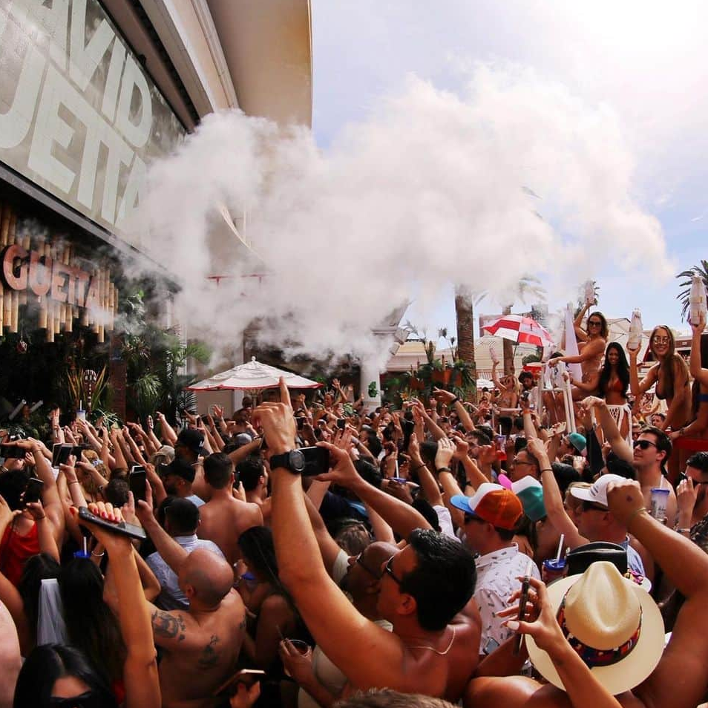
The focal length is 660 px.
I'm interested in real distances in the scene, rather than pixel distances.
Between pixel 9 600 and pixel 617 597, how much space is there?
7.22 ft

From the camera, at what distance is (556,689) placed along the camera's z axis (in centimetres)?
155

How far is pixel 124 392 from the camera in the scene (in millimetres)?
13165

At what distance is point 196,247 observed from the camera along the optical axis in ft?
43.7

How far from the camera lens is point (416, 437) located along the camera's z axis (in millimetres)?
5431

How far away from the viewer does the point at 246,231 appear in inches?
699

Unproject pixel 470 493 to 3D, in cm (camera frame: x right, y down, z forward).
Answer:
(77, 92, 435)

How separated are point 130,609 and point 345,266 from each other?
9537 millimetres

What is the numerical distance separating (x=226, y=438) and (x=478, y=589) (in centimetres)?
591

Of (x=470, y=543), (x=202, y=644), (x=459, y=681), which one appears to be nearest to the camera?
(x=459, y=681)

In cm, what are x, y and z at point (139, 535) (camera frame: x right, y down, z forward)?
(-59, 50, 182)

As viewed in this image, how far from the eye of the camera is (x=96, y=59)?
9469 mm

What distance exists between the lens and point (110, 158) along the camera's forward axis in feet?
32.3

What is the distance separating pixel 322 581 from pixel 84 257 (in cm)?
980

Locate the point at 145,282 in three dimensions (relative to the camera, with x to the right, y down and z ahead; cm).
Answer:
(-407, -140, 1296)

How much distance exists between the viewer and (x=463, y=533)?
12.2 feet

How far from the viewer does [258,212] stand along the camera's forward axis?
1433 centimetres

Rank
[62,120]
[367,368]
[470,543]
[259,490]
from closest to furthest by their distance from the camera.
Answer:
[470,543] < [259,490] < [62,120] < [367,368]

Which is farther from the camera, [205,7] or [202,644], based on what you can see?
[205,7]

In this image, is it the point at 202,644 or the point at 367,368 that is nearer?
the point at 202,644

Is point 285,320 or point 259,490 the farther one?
point 285,320

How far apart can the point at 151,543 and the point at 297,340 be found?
1332 centimetres

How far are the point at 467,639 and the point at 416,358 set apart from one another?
102 feet
